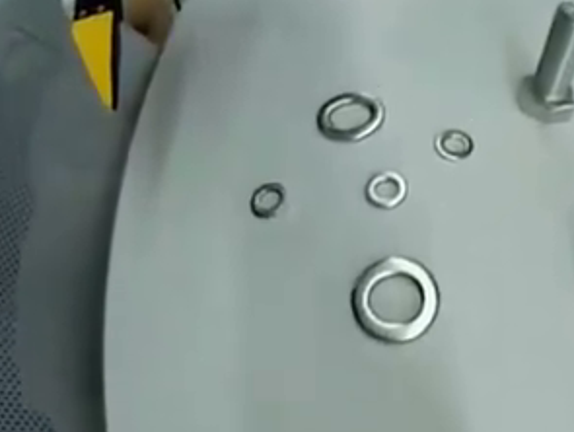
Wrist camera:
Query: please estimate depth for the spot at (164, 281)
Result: Around 19.8 centimetres.
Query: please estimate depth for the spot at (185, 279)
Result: Around 19.4 centimetres.
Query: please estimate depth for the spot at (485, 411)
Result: Around 12.6 centimetres.
